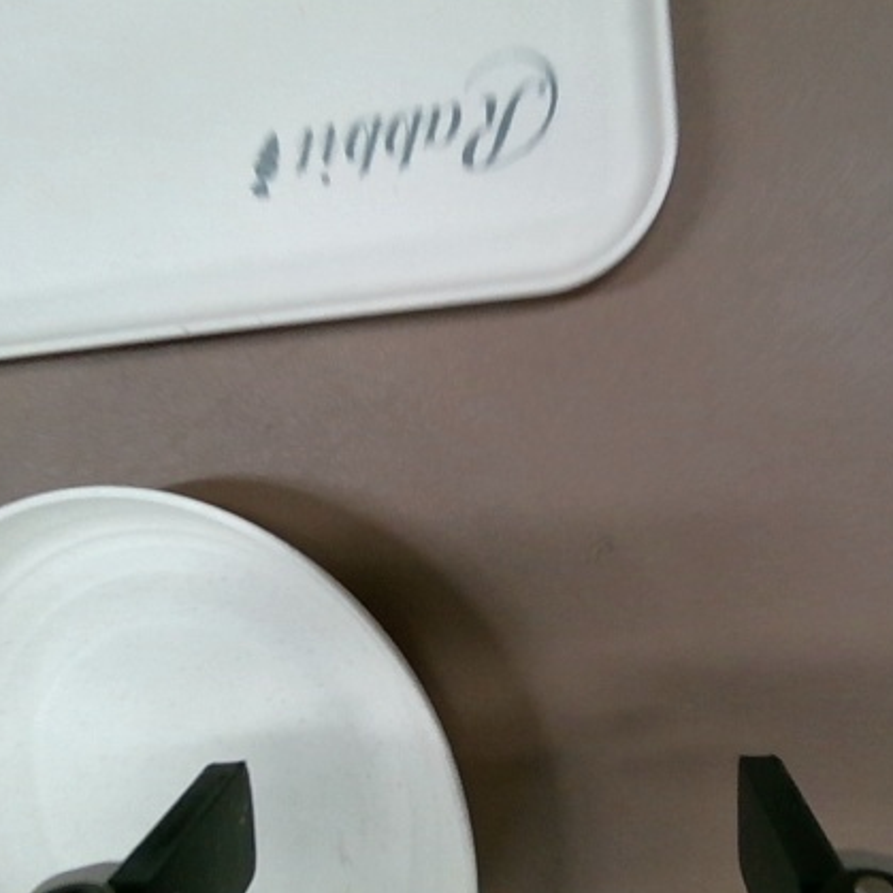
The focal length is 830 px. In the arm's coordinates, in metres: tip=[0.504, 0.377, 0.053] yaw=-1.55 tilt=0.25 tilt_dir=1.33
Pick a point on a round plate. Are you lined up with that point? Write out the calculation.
Round plate: at (99, 642)
Going straight down, the gripper lands at: (563, 683)
Offset right in the image: about -0.145 m
Offset up in the image: about 0.005 m
Image right, in the arm's axes = (cos(yaw), sin(yaw)) = (cos(-1.55), sin(-1.55)) = (0.021, -1.000)
Image up, in the arm's axes = (-sin(yaw), cos(yaw)) = (1.000, 0.021)
Move = offset right * image right + offset up * image up = -0.145 * (0.021, -1.000) + 0.005 * (1.000, 0.021) = (0.002, 0.145) m
New position = tip + move = (0.504, 0.377) + (0.002, 0.145) = (0.506, 0.522) m
Length of the move = sqrt(0.002^2 + 0.145^2) = 0.145 m
Lined up (within 0.02 m)? 0.145 >= 0.02, so no
